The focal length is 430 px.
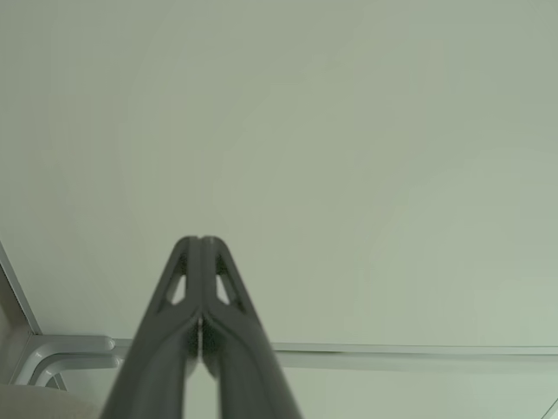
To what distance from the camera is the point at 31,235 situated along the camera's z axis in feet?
2.147

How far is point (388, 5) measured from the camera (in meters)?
0.514

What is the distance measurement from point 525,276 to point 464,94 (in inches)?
14.19

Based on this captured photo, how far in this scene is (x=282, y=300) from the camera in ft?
2.579

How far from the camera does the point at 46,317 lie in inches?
30.33

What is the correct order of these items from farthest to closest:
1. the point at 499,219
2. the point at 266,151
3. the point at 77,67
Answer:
the point at 499,219
the point at 266,151
the point at 77,67

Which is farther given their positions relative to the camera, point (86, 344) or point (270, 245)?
point (86, 344)

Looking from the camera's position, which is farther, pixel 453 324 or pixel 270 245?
pixel 453 324

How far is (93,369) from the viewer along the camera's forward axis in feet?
2.825

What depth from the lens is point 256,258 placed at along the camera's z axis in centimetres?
72.4

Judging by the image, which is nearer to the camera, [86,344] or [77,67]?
[77,67]

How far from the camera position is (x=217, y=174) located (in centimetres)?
62.5

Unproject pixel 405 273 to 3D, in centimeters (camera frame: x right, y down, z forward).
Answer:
(20.9, 10.8, 76.3)

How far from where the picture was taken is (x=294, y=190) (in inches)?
25.59

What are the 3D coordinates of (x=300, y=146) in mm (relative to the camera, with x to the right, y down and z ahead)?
(28, -88, 609)

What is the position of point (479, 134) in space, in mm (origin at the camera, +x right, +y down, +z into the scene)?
(257, -97, 617)

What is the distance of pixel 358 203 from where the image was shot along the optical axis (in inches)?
26.39

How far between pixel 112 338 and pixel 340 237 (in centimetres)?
50.2

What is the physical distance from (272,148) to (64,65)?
300mm

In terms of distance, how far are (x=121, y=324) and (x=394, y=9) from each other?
0.685 meters

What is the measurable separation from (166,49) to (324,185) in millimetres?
291

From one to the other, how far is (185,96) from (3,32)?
244 mm

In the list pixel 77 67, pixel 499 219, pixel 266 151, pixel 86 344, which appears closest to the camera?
pixel 77 67
